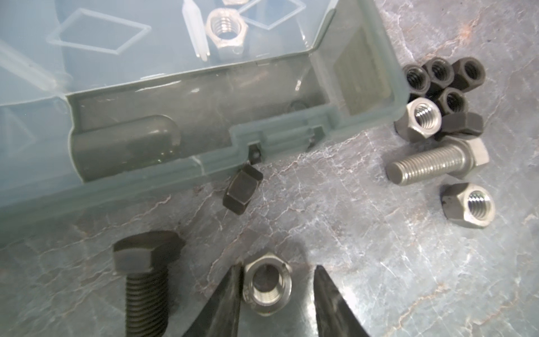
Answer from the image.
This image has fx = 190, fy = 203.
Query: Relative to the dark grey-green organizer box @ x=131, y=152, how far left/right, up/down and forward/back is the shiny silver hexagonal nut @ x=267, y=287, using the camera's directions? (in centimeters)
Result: right 7.2 centimetres, then down 6.6 centimetres, then back 0.1 centimetres
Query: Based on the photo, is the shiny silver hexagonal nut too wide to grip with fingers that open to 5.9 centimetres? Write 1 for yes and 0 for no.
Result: 0
